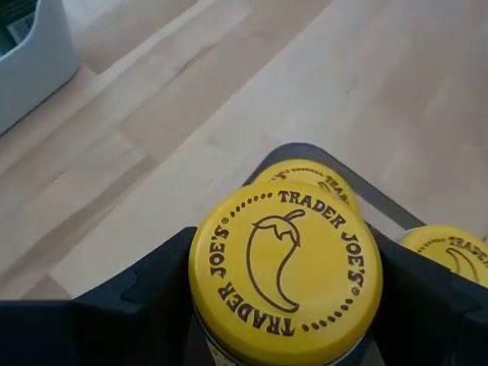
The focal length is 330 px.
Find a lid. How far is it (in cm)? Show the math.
Location: (287, 270)
Edge pixels: (189, 273), (381, 273)
Size in the image = 381 − 189 = 192 px
Physical size ≈ 4.6 cm
Distance = focal length × physical size ÷ size in the image = 330 × 4.6 ÷ 192 = 7.9 cm
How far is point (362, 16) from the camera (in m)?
0.341
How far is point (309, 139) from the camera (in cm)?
28.0
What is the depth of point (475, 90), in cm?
32.6
